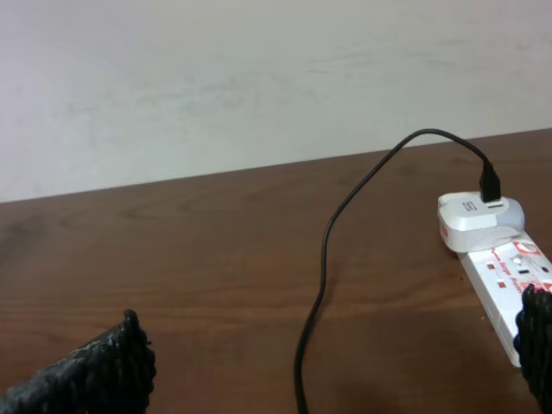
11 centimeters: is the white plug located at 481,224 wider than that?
nope
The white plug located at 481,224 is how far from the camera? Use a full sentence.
The depth of the white plug located at 481,224 is 13 inches.
